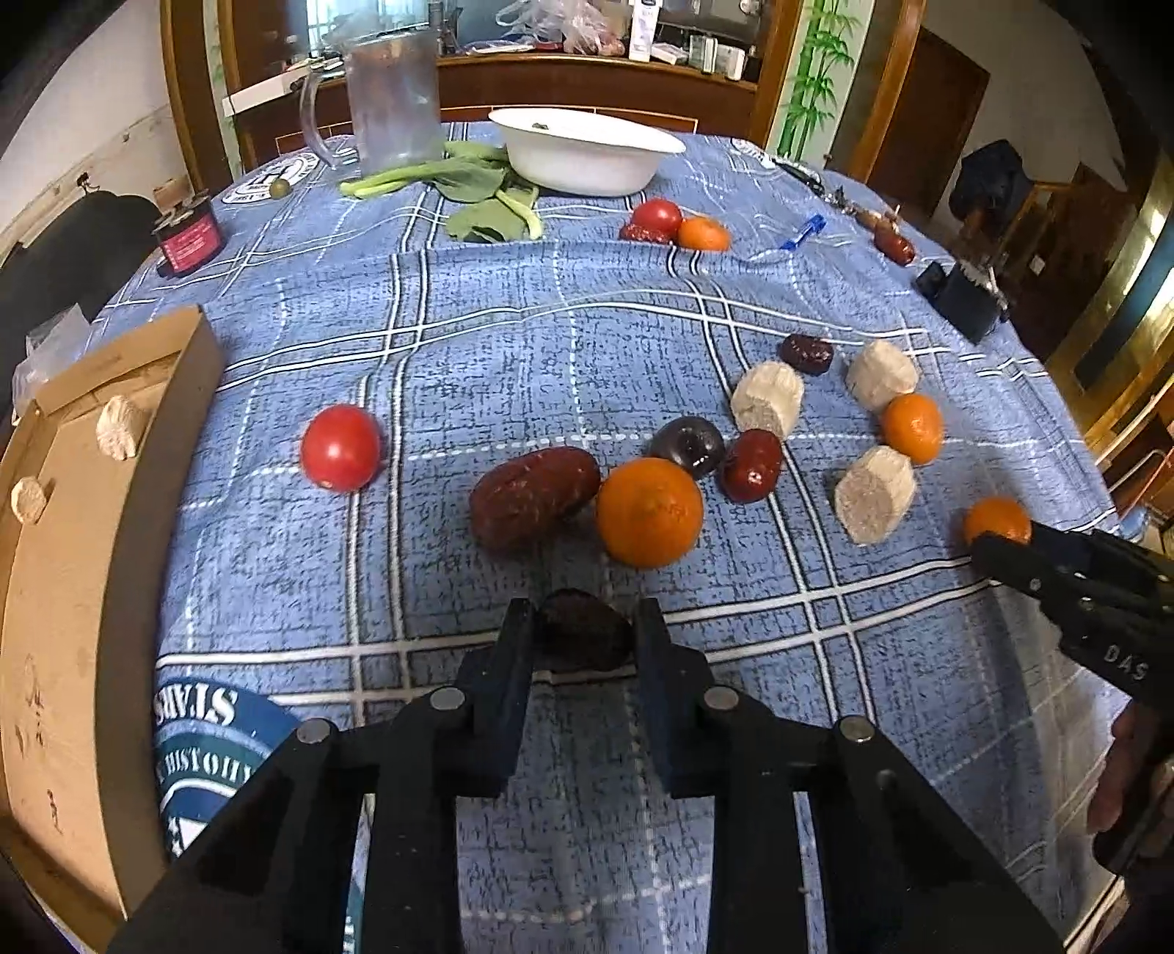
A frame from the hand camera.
**Question:** Moving a pointer rightward across the image, is the tomato at 340,442 reached after the mandarin at 650,511?
(A) no
(B) yes
**Answer:** A

**Question:** A vertical partition drawn in the image halfway between the dark wrinkled date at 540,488 and the tomato at 340,442 splits the picture in two. Which part holds the tomato at 340,442: right or left?
(A) left
(B) right
**Answer:** A

